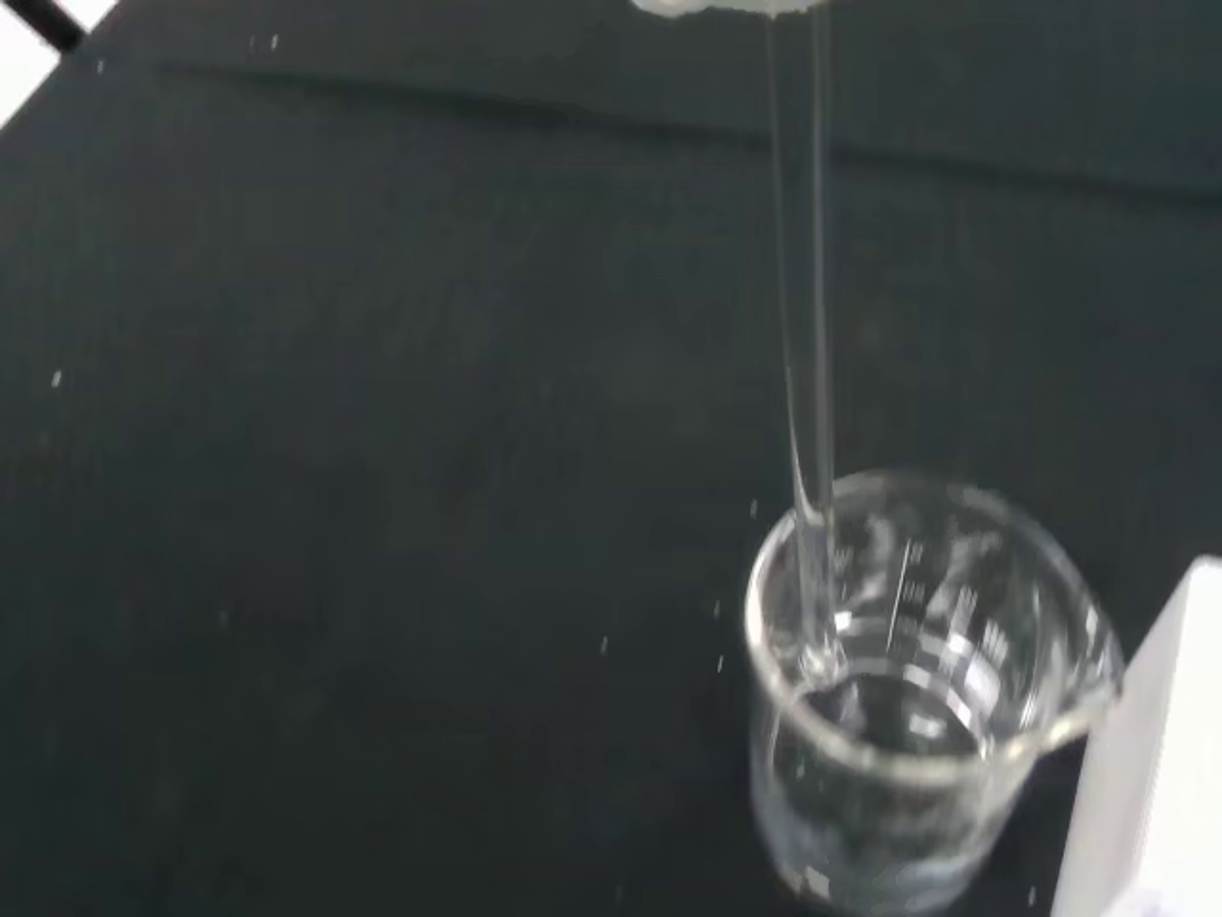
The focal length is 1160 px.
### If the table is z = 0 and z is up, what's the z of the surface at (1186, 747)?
around 0.080 meters

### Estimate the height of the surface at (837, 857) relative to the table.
around 0.032 meters

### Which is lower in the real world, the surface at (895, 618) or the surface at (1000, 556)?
the surface at (895, 618)

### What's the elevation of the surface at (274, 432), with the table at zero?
around 0.000 meters

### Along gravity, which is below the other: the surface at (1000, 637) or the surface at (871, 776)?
the surface at (1000, 637)

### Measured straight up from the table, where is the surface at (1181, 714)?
around 0.080 meters

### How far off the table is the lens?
around 0.311 meters

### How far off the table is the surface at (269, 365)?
around 0.000 meters

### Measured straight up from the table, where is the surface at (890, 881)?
around 0.025 meters

